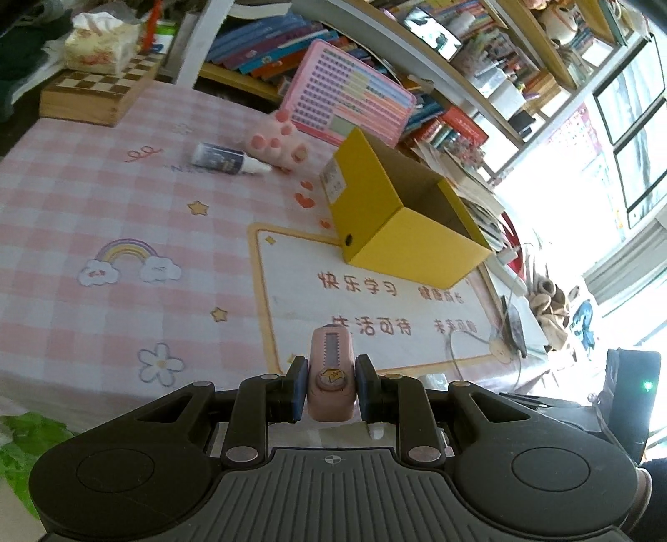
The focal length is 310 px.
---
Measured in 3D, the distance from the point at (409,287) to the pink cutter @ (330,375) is 391 mm.
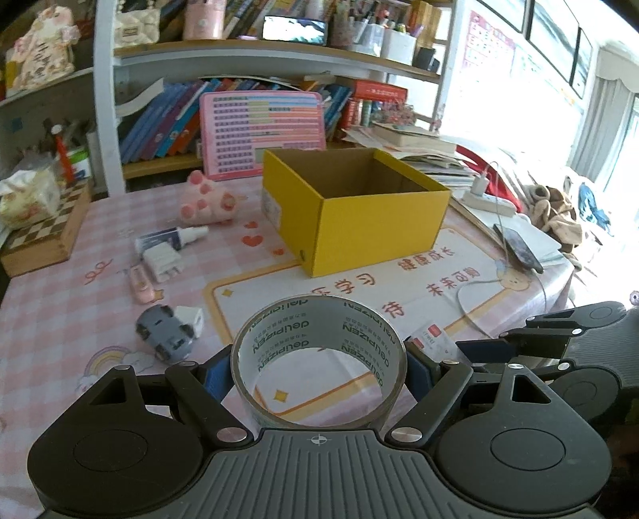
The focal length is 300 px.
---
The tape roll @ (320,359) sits 306 mm from the camera.
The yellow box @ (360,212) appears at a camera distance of 367 mm.
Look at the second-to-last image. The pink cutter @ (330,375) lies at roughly 122 mm from the camera.
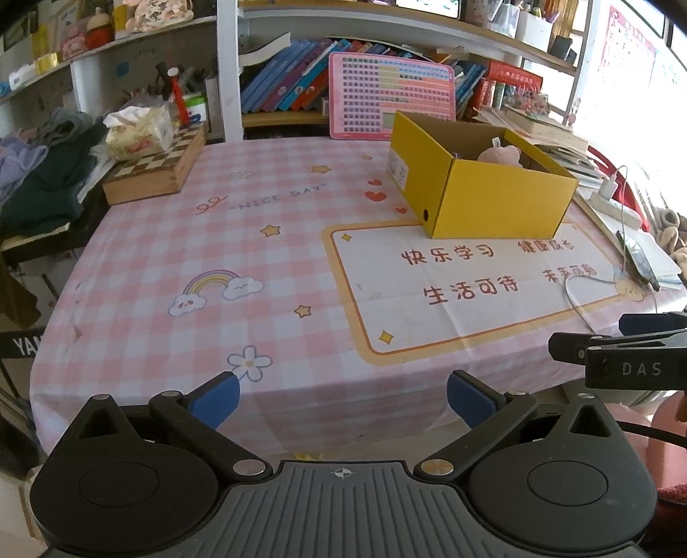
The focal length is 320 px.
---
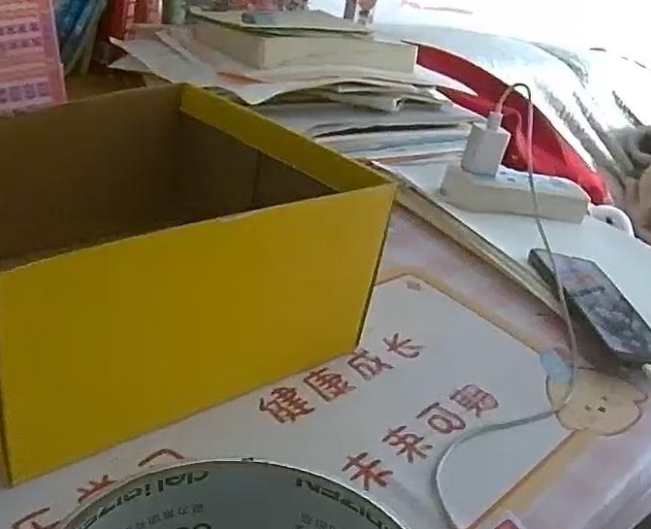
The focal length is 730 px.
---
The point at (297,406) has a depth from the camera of 408 mm.
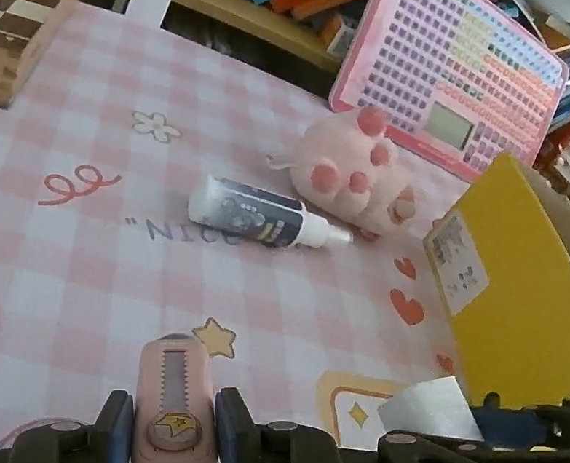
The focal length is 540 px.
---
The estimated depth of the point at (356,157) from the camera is 396 mm.
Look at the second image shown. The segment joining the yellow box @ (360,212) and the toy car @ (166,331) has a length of 262 mm.
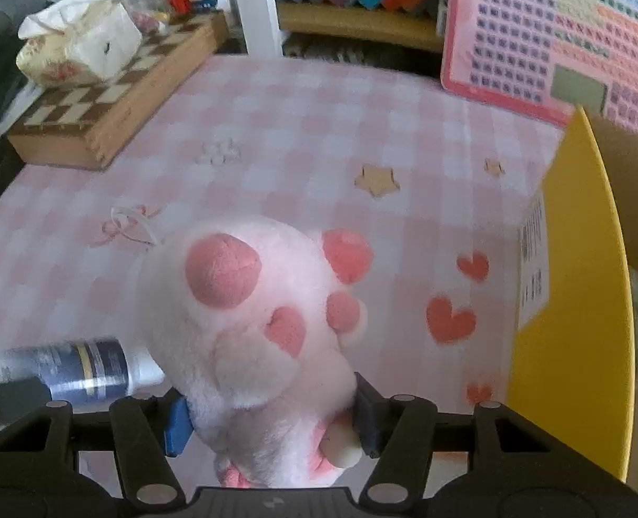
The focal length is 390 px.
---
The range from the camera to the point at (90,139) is 299 mm.
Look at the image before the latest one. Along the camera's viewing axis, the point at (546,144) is 800 mm out.
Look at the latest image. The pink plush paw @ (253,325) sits 95 mm from the camera.
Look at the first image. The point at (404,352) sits 394 mm from the camera.
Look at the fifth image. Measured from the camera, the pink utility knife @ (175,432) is 117 mm away.
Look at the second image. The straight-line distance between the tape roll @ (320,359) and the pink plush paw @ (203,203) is 304 mm.
